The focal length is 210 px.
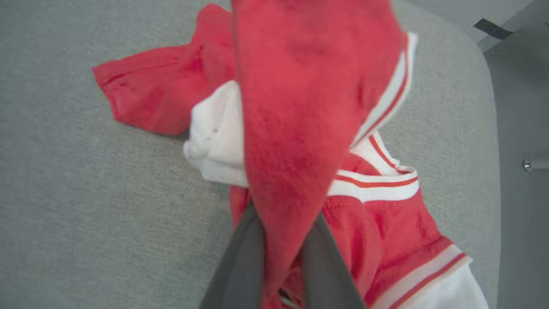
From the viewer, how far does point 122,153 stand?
157 mm

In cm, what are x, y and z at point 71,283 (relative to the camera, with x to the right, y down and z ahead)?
(-14.2, 9.1, 14.0)

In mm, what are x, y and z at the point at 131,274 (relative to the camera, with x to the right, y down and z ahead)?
(-101, 85, 144)

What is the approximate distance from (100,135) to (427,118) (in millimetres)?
293

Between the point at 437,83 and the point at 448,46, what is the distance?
67 mm

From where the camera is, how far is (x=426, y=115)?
209mm

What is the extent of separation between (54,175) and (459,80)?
39.6cm

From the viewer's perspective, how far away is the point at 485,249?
0.191 m

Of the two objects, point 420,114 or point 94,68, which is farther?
point 420,114

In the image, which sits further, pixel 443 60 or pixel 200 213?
pixel 443 60

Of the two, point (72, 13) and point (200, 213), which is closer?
point (200, 213)

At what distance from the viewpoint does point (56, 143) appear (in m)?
0.152

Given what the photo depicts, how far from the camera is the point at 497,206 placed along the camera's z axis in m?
0.206

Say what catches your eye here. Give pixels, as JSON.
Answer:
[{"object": "garment", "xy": [300, 86]}]

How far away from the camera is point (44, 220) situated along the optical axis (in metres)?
0.143

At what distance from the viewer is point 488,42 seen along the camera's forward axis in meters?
0.391

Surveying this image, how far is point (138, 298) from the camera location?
5.61 inches

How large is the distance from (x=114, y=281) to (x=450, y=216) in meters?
0.281
